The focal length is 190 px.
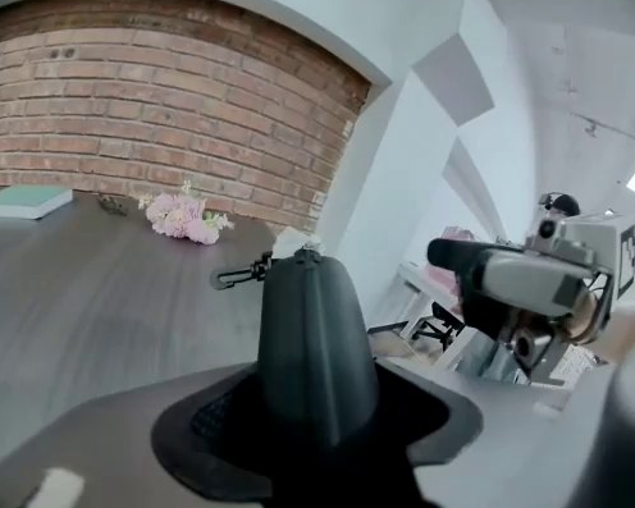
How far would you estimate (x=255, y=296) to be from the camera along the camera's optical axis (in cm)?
30.5

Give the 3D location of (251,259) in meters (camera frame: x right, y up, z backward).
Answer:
(-0.147, -0.010, -0.418)

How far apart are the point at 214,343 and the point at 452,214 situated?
1.774m

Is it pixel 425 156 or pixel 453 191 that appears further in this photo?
pixel 453 191

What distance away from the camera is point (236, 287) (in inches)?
12.09

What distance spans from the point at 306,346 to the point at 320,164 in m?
0.772

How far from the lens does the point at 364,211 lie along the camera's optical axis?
0.697 m

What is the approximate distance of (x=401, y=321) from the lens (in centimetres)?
166.7

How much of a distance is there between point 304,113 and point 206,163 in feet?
1.248

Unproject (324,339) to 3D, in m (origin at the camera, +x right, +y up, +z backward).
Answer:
(0.003, -0.040, -0.085)

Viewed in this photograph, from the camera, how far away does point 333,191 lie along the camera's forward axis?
786 mm

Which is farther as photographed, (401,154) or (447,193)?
(447,193)

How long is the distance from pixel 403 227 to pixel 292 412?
35.24 inches

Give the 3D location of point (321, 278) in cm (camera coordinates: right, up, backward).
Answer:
(0.2, -1.3, -10.3)

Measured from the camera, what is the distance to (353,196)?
68.3cm

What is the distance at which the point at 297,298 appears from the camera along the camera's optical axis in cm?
9.7

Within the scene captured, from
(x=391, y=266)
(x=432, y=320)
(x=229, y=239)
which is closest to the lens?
(x=229, y=239)

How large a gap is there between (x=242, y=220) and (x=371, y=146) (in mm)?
525

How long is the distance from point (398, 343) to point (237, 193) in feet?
5.571

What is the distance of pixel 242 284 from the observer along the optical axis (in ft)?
1.055

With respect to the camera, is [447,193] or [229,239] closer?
[229,239]

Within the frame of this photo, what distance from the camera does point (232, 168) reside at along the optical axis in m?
0.607

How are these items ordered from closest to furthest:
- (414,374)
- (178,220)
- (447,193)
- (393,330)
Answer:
(414,374)
(178,220)
(447,193)
(393,330)
